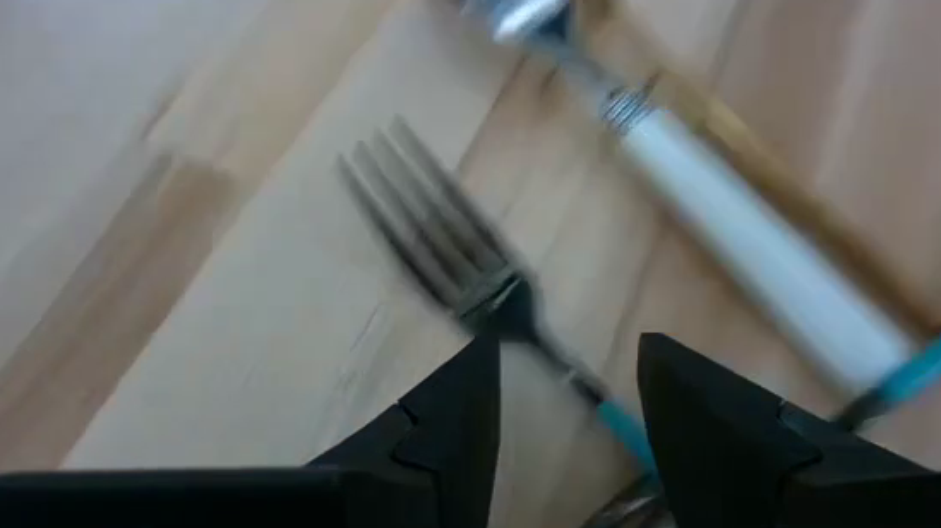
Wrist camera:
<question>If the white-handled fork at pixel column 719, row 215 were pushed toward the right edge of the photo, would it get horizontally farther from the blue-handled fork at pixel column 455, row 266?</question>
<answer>yes</answer>
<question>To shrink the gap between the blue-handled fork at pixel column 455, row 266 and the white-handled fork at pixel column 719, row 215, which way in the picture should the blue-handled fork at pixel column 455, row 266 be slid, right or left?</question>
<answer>right</answer>
